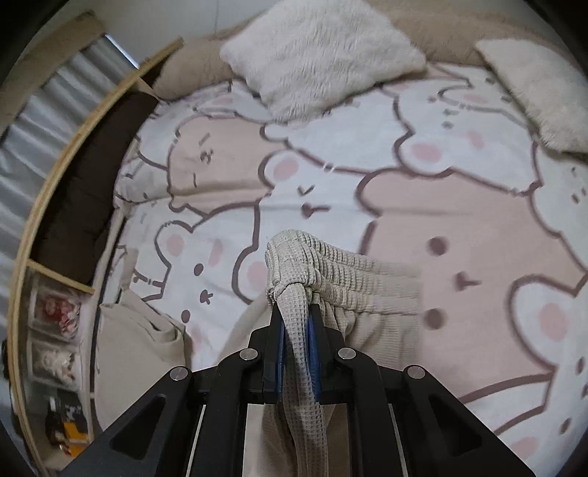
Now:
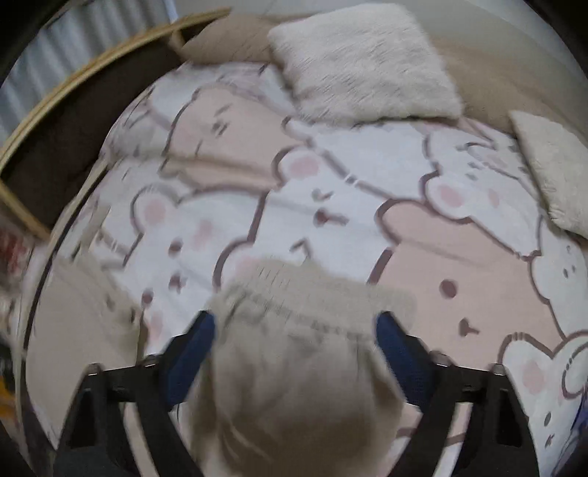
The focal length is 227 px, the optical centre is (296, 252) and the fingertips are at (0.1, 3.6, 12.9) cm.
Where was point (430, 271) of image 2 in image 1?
[415, 233]
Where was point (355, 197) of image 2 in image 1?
[334, 183]
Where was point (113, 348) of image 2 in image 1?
[166, 362]
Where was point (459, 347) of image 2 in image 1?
[458, 302]
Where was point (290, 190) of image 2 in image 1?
[277, 193]
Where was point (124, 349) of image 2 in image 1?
[174, 360]
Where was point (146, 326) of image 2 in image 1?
[189, 338]
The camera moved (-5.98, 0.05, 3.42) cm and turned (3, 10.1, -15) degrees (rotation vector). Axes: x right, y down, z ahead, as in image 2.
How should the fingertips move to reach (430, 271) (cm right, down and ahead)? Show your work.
Same point in image 1: (415, 233)
Lens distortion: too large to triangulate
Depth ~ 23.1 cm
Right of the camera ~ 15.5 cm
Down from the camera ~ 2.2 cm
Offset = (right, down, depth) - fingertips = (15.5, 2.2, 23.1) - (0.1, 3.6, 12.9) = (15.4, -1.4, 10.2) cm
Between the fingers? no
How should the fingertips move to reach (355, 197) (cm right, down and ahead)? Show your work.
Same point in image 1: (334, 183)
Lens distortion: small
With the camera's turn undone = (334, 183) rotated by (-3, -10.1, 15) degrees = (308, 204)
Disparity in x = 308 - 355 = -47 px
Pixels from centre = 308 - 296 = 12 px
Depth = (focal length * move right - pixels from centre * move ahead) / disparity = (227 * (-5.98) - 12 * 3.42) / (-47) = (-1357.46 - 41.04) / (-47) = -1398.5 / (-47) = 29.8 cm
Right of the camera ~ 8.0 cm
Down from the camera ~ -7.4 cm
Offset = (right, down, depth) - fingertips = (8.0, -7.4, 29.8) - (0.1, 3.6, 12.9) = (7.9, -11.0, 16.9) cm
Between the fingers? no
